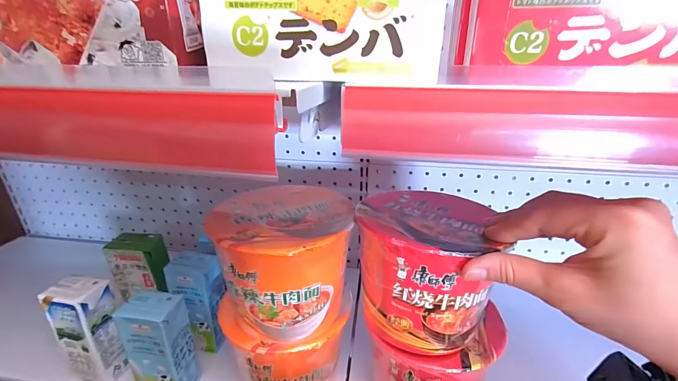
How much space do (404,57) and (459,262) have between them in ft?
0.468

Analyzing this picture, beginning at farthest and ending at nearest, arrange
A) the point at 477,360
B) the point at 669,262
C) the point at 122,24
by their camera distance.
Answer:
the point at 477,360, the point at 122,24, the point at 669,262

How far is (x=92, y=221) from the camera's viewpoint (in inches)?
25.37

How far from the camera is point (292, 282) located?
0.835ft

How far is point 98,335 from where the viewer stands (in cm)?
34.0

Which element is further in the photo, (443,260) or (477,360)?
(477,360)

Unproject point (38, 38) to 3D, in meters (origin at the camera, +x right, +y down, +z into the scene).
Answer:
(-0.178, -0.090, 0.192)

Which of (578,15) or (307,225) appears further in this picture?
(307,225)

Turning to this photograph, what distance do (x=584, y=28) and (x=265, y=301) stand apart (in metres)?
0.276

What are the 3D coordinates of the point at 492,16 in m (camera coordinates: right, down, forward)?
(0.086, -0.098, 0.182)

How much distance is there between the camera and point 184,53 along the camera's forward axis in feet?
0.662

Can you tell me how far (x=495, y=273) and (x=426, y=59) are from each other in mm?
146

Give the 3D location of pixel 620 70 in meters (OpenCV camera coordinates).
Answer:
(0.157, -0.067, 0.180)

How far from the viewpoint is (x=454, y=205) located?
315 millimetres

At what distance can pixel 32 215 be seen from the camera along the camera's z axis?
0.635m

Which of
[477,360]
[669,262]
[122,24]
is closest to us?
[669,262]

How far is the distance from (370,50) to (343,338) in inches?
13.64

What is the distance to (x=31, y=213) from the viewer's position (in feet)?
2.078

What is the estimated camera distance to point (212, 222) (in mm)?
270

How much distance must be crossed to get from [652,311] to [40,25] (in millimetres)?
372

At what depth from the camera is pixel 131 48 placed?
192mm

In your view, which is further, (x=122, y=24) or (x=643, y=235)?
(x=122, y=24)
